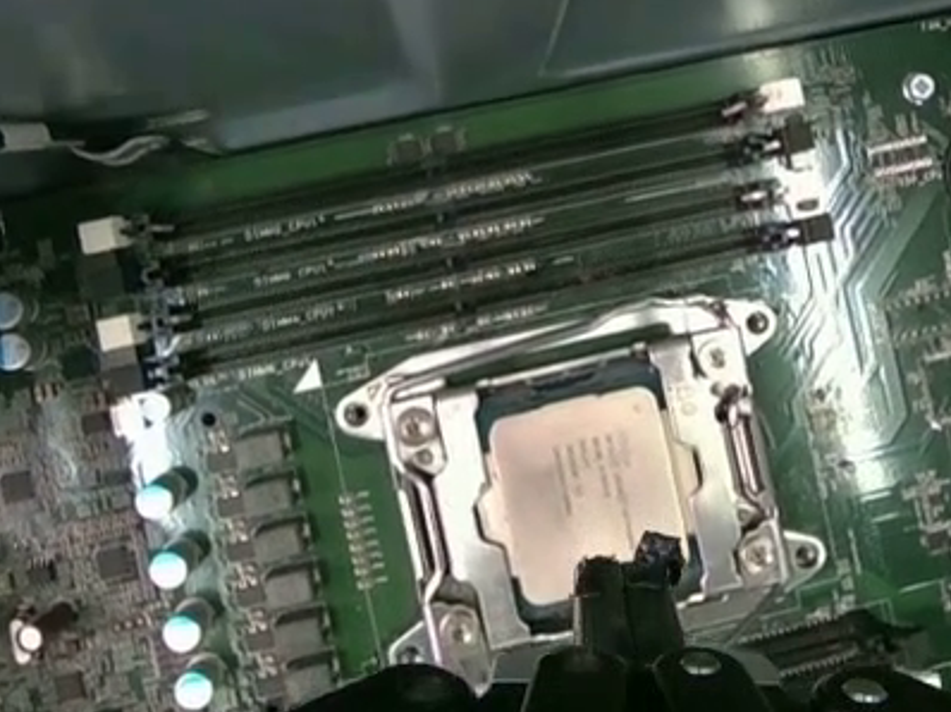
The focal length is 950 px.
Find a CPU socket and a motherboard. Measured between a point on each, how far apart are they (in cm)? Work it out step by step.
CPU socket: pixel (545, 443), depth ≈ 21.1 cm
Motherboard: pixel (237, 436), depth ≈ 21.0 cm
Gap in the image plane ≈ 6.9 cm
Depth gap = 21.1 - 21.0 = 0.1 cm
Distance = sqrt(gap in the image plane^2 + depth gap^2) = sqrt(6.9^2 + 0.1^2) = 6.9 cm
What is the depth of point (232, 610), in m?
0.211
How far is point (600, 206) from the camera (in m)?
0.221
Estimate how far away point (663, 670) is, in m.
0.109
